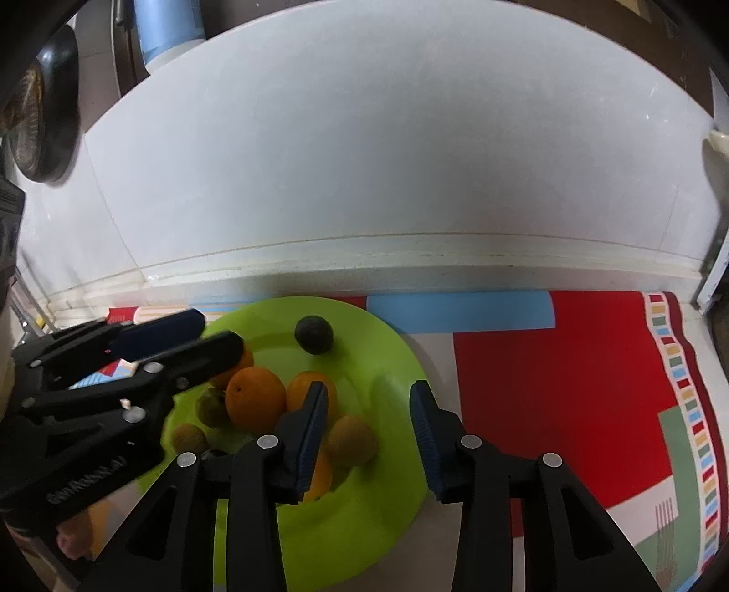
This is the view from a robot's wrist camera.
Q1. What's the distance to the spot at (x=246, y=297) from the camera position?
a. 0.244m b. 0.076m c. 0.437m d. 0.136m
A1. a.

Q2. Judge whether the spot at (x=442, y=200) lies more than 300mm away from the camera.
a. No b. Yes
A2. a.

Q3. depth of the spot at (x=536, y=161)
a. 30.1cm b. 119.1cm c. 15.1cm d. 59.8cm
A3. c.

